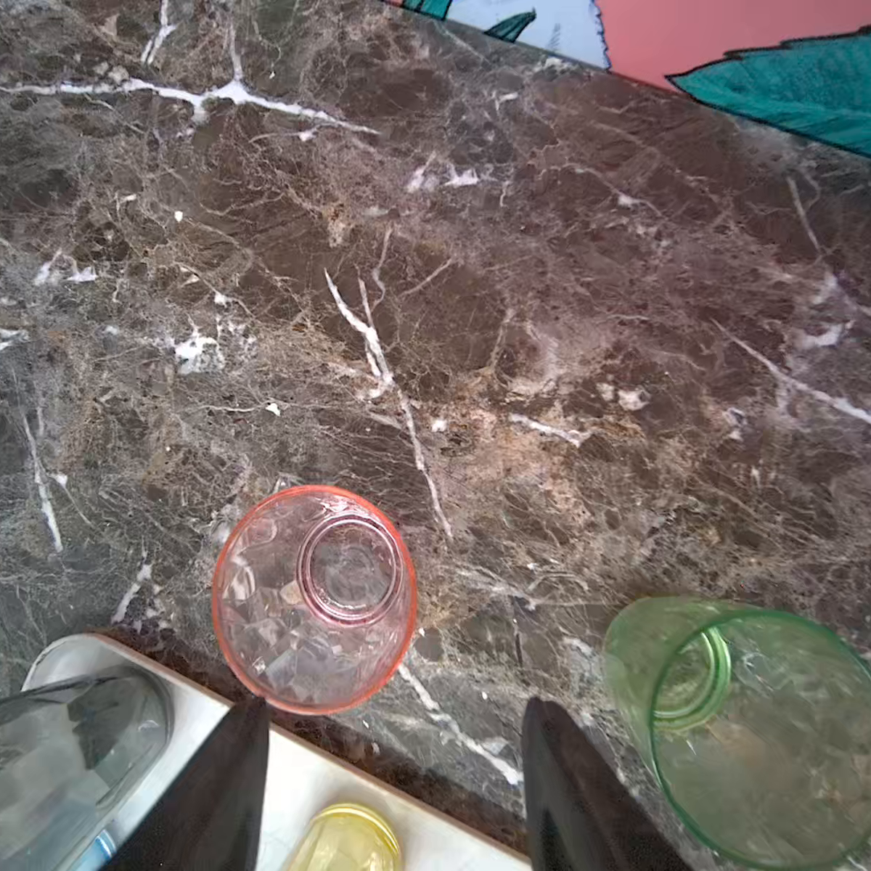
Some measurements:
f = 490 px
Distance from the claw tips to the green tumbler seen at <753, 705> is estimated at 25.3 cm.
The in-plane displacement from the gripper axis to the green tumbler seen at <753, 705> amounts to 18.7 cm to the right and 13.4 cm down.
